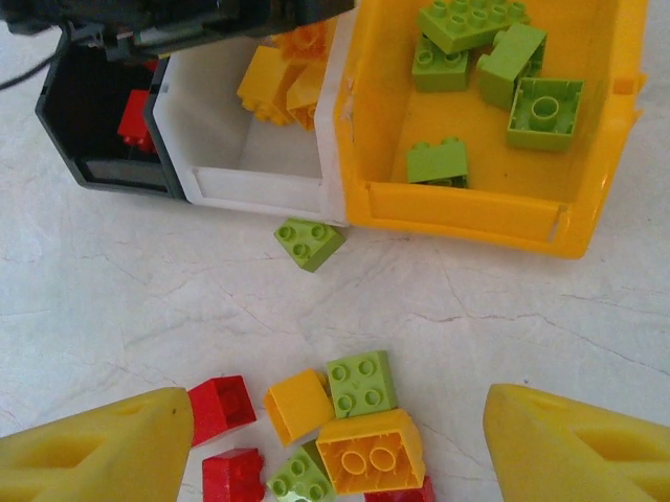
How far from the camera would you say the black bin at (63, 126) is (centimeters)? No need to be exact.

That's 31 centimeters.

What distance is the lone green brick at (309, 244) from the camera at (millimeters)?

256 millimeters.

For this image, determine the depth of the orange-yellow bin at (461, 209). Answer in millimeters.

Around 202 millimeters.

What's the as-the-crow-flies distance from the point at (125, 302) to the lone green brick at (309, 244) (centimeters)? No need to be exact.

It's about 18 centimeters.

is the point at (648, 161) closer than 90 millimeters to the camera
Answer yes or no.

no

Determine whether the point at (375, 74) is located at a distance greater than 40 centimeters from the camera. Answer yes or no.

no

